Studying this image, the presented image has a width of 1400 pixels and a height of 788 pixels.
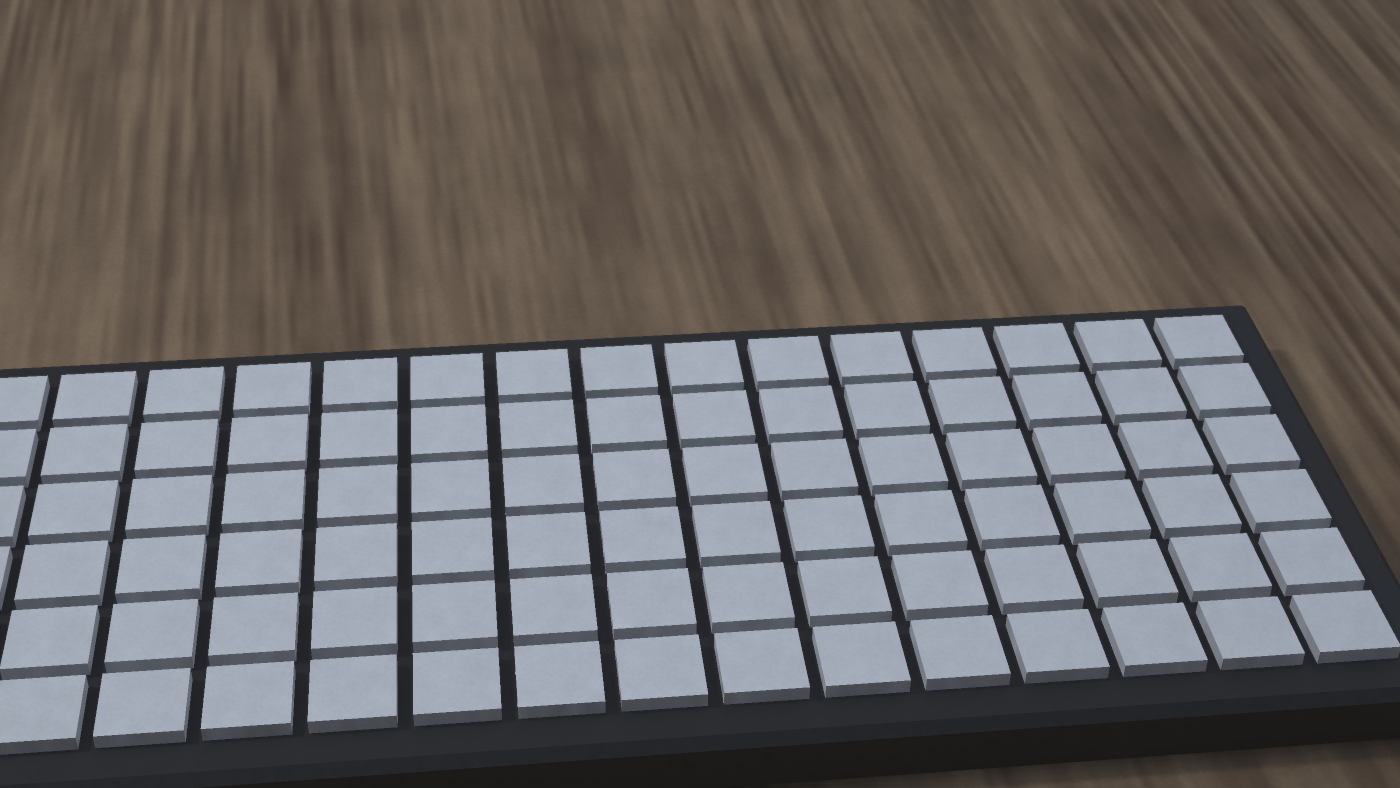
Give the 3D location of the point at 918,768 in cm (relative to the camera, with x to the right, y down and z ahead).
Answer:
(4.1, 7.0, 39.6)

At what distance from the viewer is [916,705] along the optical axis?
1.294 feet

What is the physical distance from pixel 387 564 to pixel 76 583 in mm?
60

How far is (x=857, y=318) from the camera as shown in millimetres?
519

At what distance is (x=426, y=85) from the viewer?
60.8 centimetres

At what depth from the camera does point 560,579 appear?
0.42 metres

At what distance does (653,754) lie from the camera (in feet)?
1.27

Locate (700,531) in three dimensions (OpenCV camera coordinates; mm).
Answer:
(0, 28, 428)

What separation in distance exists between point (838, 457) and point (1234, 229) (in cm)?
16.3

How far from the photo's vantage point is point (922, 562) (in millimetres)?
422

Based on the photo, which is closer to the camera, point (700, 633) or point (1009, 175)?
point (700, 633)

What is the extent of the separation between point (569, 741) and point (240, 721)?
0.195ft

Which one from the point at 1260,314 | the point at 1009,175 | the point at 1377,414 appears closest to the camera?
the point at 1377,414

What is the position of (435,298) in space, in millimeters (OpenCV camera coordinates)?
(-65, -23, 523)

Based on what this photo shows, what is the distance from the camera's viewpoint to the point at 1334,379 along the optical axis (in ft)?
1.65

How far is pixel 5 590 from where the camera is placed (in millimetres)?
415

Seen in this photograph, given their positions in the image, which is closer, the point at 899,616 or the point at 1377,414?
the point at 899,616

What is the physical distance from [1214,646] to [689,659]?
10.1cm

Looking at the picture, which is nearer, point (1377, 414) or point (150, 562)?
point (150, 562)

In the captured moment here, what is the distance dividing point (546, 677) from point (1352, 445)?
0.20m

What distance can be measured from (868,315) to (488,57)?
16.6 cm

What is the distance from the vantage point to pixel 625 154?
1.901 feet

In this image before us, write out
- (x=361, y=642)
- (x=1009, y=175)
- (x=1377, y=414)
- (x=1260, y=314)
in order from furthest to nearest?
(x=1009, y=175)
(x=1260, y=314)
(x=1377, y=414)
(x=361, y=642)
